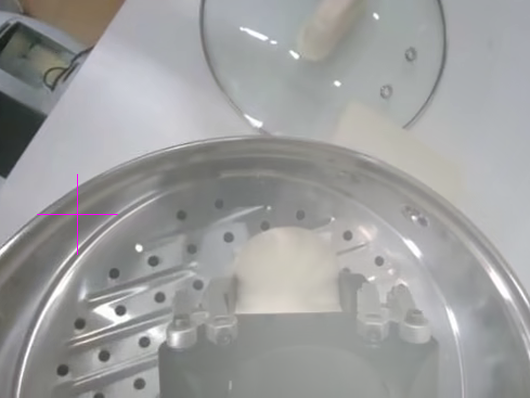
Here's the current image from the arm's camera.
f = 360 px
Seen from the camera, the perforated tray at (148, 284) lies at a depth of 22.8 centimeters.
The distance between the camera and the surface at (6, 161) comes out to 80.8 centimeters.
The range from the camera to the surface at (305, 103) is 39.7 centimeters.
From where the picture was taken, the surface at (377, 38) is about 41.5 centimeters away.
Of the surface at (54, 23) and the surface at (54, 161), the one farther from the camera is the surface at (54, 23).
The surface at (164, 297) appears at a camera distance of 23.1 centimeters.
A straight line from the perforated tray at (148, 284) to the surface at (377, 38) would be 36.9 centimeters long.
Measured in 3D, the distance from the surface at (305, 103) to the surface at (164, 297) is 26.1 centimeters.
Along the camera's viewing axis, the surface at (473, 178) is 41.0 centimeters out.
